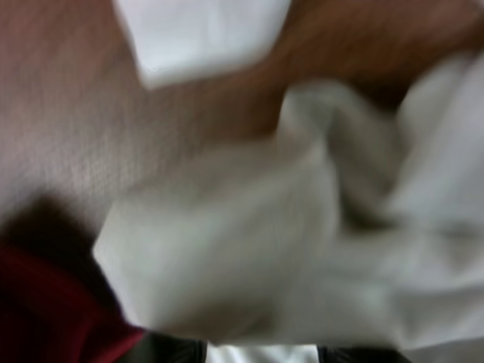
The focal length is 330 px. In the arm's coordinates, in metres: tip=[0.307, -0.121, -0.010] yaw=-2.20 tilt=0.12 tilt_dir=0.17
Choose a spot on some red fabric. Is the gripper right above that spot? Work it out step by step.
Red fabric: pixel (27, 318)
Going straight down, the gripper lands at: (267, 300)
Gap right in the picture ≈ -0.076 m
Gap up in the picture ≈ -0.012 m
Picture right, in the arm's axes = (cos(yaw), sin(yaw)) = (cos(-2.20), sin(-2.20)) = (-0.589, -0.808)
Picture up, in the arm's axes = (-sin(yaw), cos(yaw)) = (0.808, -0.589)
Move = gap right * picture right + gap up * picture up = -0.076 * (-0.589, -0.808) + (-0.012) * (0.808, -0.589) = (0.035, 0.068) m
Goal = tip + move = (0.307, -0.121) + (0.035, 0.068) = (0.342, -0.053) m
Length of the move = sqrt(0.035^2 + 0.068^2) = 0.076 m
Lined up (within 0.02 m)? 0.076 >= 0.02, so no
